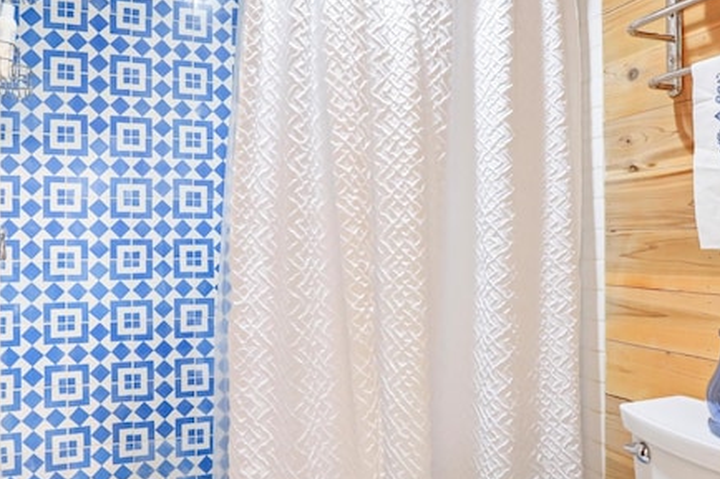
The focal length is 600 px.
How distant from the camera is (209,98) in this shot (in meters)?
2.11

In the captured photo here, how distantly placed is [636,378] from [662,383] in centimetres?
8

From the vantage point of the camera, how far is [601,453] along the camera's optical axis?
1.62m

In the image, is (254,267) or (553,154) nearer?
(254,267)

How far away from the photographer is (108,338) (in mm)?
1993

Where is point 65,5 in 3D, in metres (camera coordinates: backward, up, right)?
(-1.94, 0.77, -0.97)

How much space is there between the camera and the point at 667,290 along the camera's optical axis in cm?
142

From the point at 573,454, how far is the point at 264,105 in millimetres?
1139

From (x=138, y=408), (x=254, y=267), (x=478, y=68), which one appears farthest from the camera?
(x=138, y=408)

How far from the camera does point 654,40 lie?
1.44 metres

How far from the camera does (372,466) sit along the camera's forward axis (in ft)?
4.40

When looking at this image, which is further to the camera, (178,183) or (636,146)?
(178,183)

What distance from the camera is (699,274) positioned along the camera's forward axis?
1349 mm

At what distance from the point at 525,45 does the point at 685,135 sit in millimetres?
458

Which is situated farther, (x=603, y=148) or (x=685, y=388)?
(x=603, y=148)

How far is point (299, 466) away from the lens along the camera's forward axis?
131cm

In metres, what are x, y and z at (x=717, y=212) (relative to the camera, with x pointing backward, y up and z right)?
(-1.19, 0.05, 0.68)

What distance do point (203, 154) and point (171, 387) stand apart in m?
0.82

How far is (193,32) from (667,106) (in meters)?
1.51

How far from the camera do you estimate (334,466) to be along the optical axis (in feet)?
4.36

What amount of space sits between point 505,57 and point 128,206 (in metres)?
1.30

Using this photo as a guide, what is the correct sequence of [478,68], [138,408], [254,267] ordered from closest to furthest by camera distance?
[254,267] → [478,68] → [138,408]

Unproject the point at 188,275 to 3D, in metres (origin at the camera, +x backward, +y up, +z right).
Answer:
(-2.09, -0.13, -0.61)
